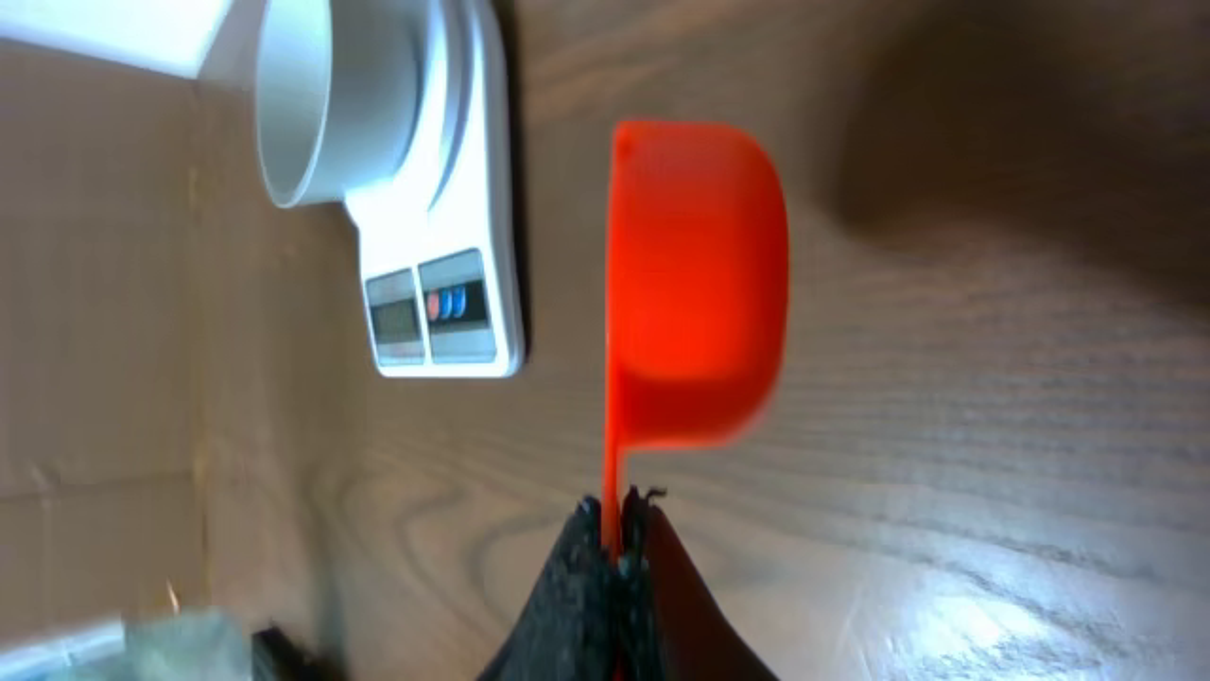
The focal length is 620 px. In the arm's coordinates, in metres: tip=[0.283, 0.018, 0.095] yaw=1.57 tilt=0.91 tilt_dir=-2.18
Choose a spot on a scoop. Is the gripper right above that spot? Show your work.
Scoop: at (700, 239)
Going straight down, the gripper lands at: (895, 473)
Error right in the picture ≈ 0.009 m, after correcting for the viewing angle (in raw pixels, the point is left of the landing spot)
Error up in the picture ≈ 0.051 m
Picture right, in the arm's axes = (cos(yaw), sin(yaw)) = (cos(1.57), sin(1.57)) = (0.001, 1.000)
Picture up, in the arm's axes = (-sin(yaw), cos(yaw)) = (-1.000, 0.001)
Move = error right * picture right + error up * picture up = 0.009 * (0.001, 1.000) + 0.051 * (-1.000, 0.001) = (-0.051, 0.009) m
New position = tip + move = (0.283, 0.018) + (-0.051, 0.009) = (0.232, 0.027) m
Length of the move = sqrt((-0.051)^2 + 0.009^2) = 0.052 m
Lined up (within 0.02 m)? 0.052 >= 0.02, so no
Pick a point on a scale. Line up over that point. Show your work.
Scale: at (430, 214)
Going straight down, the gripper lands at: (895, 473)
Error right in the picture ≈ -0.223 m
Error up in the picture ≈ 0.108 m
Picture right, in the arm's axes = (cos(yaw), sin(yaw)) = (cos(1.57), sin(1.57)) = (0.001, 1.000)
Picture up, in the arm's axes = (-sin(yaw), cos(yaw)) = (-1.000, 0.001)
Move = error right * picture right + error up * picture up = -0.223 * (0.001, 1.000) + 0.108 * (-1.000, 0.001) = (-0.108, -0.223) m
New position = tip + move = (0.283, 0.018) + (-0.108, -0.223) = (0.175, -0.205) m
Length of the move = sqrt((-0.108)^2 + (-0.223)^2) = 0.248 m
Already lined up (within 0.02 m)? 0.248 >= 0.02, so no
